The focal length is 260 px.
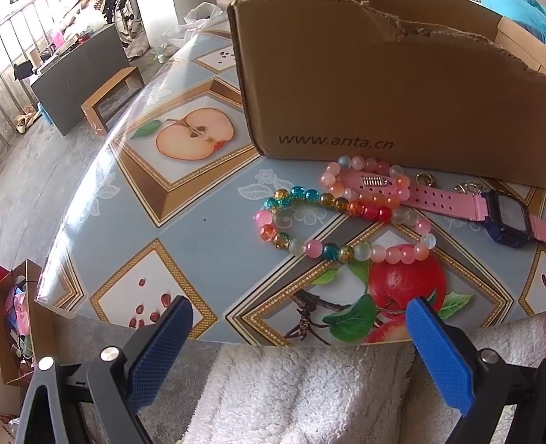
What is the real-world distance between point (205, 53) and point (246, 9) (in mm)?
247

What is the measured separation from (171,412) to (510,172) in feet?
2.441

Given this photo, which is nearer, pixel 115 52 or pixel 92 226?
pixel 92 226

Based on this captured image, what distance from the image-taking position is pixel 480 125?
0.122m

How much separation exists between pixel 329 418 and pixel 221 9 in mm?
2116

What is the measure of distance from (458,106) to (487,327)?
13.9 cm

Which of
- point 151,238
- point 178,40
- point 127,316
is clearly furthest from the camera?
point 178,40

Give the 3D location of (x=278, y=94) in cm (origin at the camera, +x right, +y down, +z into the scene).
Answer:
(0.2, -7.1, 13.5)

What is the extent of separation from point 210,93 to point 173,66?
10.8 centimetres

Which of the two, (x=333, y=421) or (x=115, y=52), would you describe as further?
(x=115, y=52)

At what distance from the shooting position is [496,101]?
0.102 m

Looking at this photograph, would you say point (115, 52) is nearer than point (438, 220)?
No

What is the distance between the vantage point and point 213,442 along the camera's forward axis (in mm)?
135

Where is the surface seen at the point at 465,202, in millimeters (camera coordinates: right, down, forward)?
(135, -14, 150)

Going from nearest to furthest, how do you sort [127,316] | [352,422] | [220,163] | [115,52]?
1. [352,422]
2. [127,316]
3. [220,163]
4. [115,52]

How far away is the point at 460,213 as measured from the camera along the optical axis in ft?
0.485

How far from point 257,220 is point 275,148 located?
0.174 feet

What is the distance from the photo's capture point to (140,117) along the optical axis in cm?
22.7

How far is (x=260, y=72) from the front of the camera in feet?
0.404

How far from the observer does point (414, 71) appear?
0.346 ft

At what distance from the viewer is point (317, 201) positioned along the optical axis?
162 millimetres

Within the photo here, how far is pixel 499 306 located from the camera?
119 mm

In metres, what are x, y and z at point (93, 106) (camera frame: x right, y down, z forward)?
(-0.757, -0.478, 0.835)
